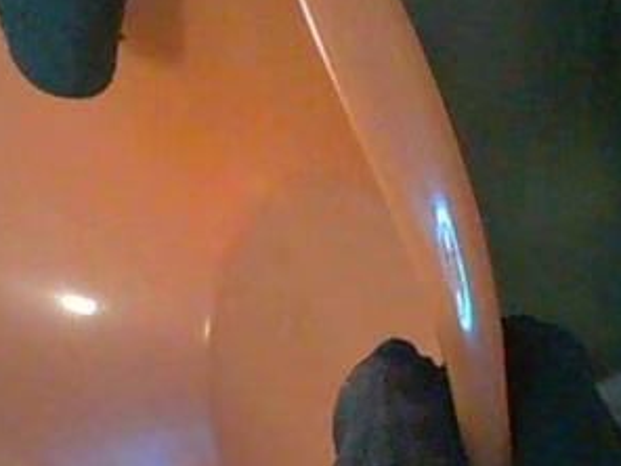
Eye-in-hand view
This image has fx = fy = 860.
In the comparison between the point at column 347, row 441 and the point at column 103, row 28, the closer to the camera is the point at column 347, row 441.
Of the point at column 70, row 225 and the point at column 464, row 267, the camera is closer to the point at column 464, row 267.
From the camera's viewpoint, the closer of the point at column 194, row 255 and the point at column 370, row 118 is the point at column 370, row 118.
The point at column 586, row 110 has a depth from the camera of 46 centimetres.
